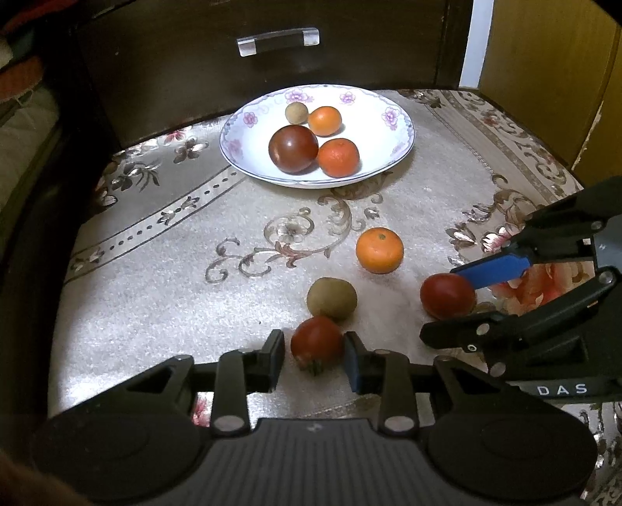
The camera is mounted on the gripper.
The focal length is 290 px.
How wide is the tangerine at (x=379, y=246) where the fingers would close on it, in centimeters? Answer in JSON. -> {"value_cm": 3.1}
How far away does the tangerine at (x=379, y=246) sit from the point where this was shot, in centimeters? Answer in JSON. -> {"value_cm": 17.8}
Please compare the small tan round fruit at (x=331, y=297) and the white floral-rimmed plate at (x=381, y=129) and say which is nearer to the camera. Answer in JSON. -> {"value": "small tan round fruit"}
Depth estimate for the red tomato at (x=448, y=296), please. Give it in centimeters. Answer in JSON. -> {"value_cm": 15.3}
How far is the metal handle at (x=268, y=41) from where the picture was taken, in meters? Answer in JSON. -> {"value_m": 0.233}
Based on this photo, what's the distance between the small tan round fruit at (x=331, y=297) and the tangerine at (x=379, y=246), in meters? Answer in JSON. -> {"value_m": 0.046}
